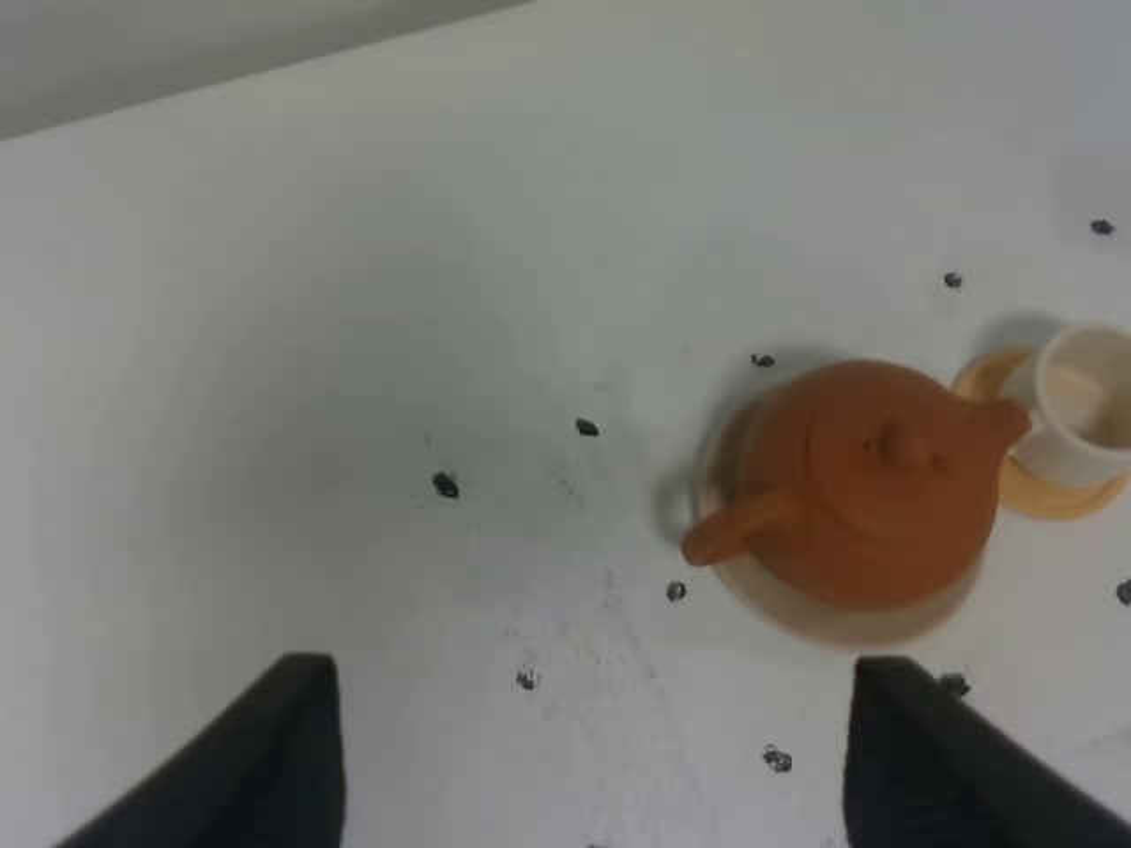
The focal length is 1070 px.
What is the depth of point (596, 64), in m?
0.482
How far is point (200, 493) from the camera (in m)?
0.398
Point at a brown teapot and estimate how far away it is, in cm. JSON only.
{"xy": [866, 504], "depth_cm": 34.5}
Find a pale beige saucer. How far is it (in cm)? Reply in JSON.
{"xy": [1031, 495], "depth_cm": 41.7}
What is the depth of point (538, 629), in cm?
39.1
